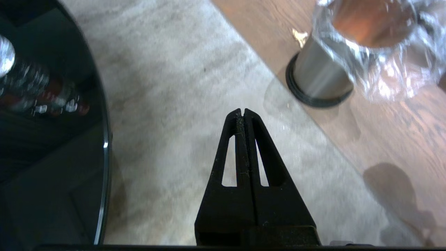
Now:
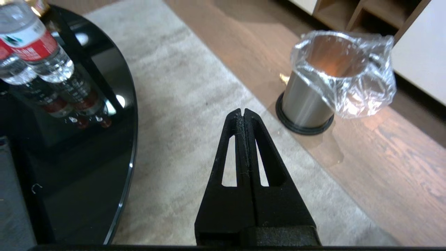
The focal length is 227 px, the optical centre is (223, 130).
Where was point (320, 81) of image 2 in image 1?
[348, 55]
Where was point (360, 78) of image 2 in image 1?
[403, 50]
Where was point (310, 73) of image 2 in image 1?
[338, 44]
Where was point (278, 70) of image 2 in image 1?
[290, 24]
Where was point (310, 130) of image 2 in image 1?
[324, 102]
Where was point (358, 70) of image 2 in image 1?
[400, 36]
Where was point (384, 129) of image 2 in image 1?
[411, 100]
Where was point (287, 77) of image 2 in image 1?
[301, 34]
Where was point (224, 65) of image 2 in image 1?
[225, 18]
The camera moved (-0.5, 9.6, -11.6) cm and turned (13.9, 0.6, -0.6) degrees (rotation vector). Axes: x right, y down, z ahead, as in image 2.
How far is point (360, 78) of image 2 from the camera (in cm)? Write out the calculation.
Match in image 1: (403, 50)
Lens distortion: small
Corrected for the turn = (403, 50) rotated by (-13.9, -0.6, 0.6) degrees = (391, 110)
Parallax in y = 110 − 78 = 32 px
Pixels from centre = 110 − 130 = -20 px
Depth = (focal length × move down − pixels from centre × move ahead) / parallax = (227 × 9.6 − (-20) × (-11.6)) / 32 = (2179.2 − 232) / 32 = 1947.2 / 32 = 60.9 cm
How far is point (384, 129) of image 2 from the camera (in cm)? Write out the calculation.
Match in image 1: (411, 100)
Lens distortion: small
Corrected for the turn = (411, 100) rotated by (-13.9, -0.6, 0.6) degrees = (407, 157)
Parallax in y = 157 − 129 = 28 px
Pixels from centre = 157 − 130 = 27 px
Depth = (focal length × move down − pixels from centre × move ahead) / parallax = (227 × 9.6 − 27 × (-11.6)) / 28 = (2179.2 − (-313.2)) / 28 = 2492.4 / 28 = 89.0 cm
